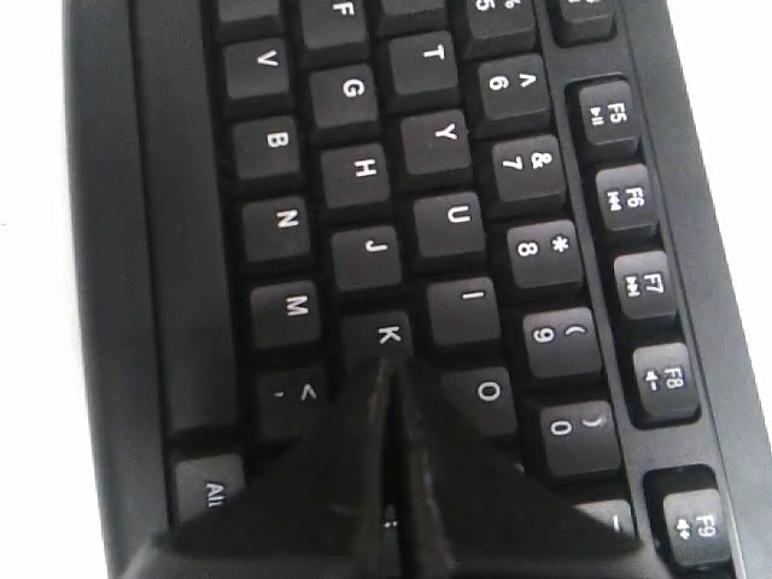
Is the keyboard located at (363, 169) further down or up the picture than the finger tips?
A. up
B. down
A.
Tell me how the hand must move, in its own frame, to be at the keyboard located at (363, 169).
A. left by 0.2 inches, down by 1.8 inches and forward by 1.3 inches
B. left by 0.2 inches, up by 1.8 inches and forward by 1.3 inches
B.
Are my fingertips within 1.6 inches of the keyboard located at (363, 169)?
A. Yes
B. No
B.
